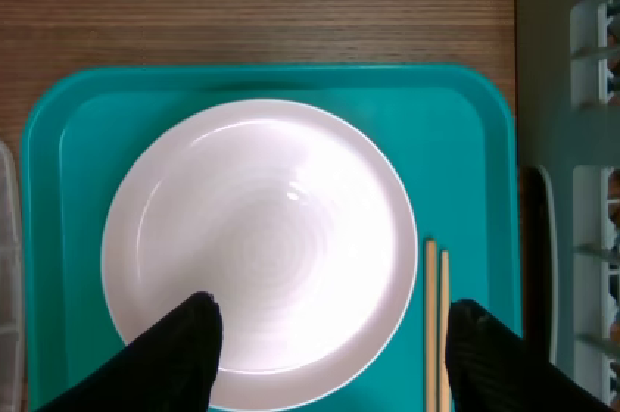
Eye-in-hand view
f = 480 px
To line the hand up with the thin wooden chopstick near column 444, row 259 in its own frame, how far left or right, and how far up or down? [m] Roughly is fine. right 0.07 m, down 0.14 m
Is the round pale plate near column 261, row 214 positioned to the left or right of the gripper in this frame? left
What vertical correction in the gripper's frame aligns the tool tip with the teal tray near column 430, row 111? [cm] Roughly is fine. down 5 cm
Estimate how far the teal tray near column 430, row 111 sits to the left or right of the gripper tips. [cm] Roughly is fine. right 6 cm
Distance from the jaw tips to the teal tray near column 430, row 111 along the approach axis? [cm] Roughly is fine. 23 cm
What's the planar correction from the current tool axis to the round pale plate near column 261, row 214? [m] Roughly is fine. left 0.05 m, down 0.10 m
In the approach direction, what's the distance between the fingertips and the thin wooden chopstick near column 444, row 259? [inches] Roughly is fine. 7 in
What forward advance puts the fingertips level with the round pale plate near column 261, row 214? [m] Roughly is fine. 0.18 m
